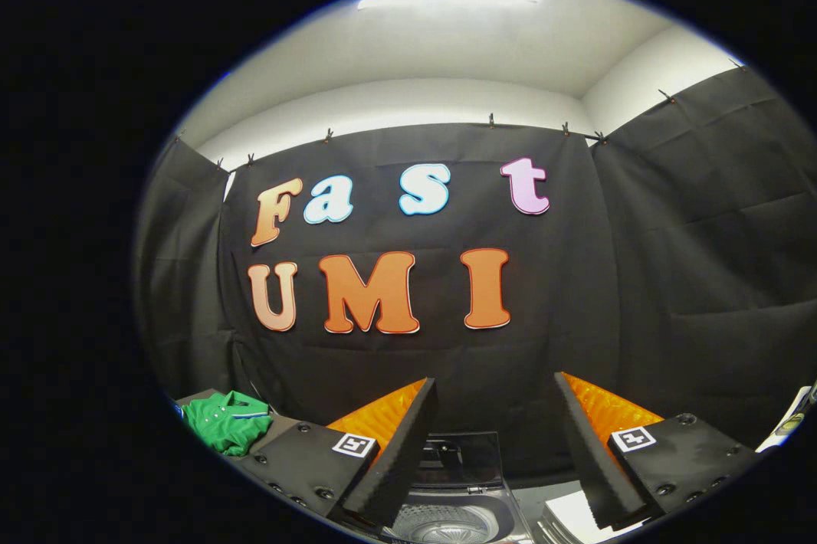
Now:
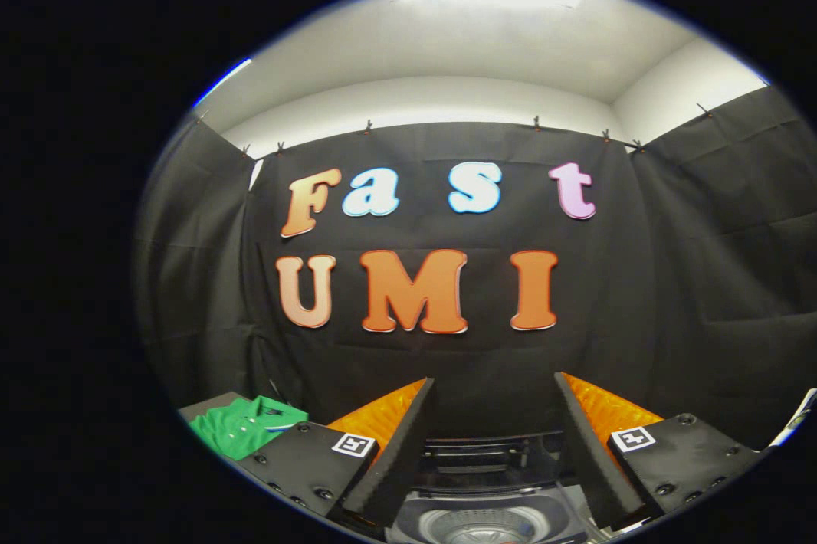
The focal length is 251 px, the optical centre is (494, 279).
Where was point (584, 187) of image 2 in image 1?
[537, 182]
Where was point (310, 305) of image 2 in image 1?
[278, 310]
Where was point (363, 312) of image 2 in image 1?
[324, 314]
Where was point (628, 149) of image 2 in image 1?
[590, 141]
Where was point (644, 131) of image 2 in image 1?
[609, 123]
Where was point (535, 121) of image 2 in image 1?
[490, 119]
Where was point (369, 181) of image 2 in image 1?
[327, 188]
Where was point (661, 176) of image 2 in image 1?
[623, 167]
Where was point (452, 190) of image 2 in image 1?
[403, 193]
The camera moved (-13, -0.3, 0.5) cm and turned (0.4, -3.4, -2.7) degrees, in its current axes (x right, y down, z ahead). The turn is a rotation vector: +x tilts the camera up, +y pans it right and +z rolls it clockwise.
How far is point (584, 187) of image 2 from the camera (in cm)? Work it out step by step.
In image 1: (537, 182)
Lens distortion: too large to triangulate
Depth by eye ≈ 105.3 cm
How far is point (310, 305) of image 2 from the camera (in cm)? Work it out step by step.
In image 1: (278, 310)
Lens distortion: too large to triangulate
Depth by eye ≈ 84.2 cm
